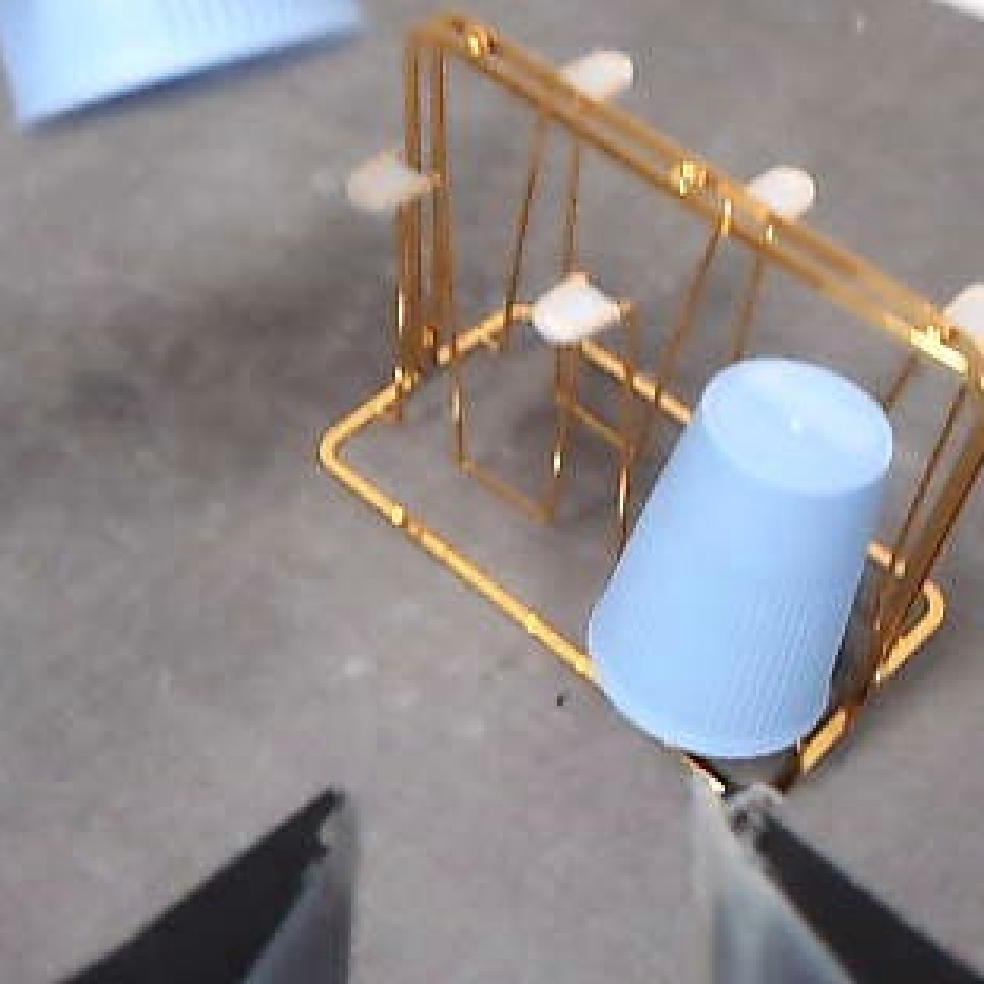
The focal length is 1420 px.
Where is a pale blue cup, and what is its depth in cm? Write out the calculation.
Position in the image: (713, 634)
Edges: (670, 740), (843, 381)
Size in pixels = √((843 − 670)² + (740 − 381)²) = 399 px
Actual size ≈ 12.4 cm
Distance = focal length × actual size ÷ size in pixels = 1420 × 12.4 ÷ 399 = 44.1 cm
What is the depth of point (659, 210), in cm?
67.6
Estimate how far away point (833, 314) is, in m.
0.644
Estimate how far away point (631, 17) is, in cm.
76.9
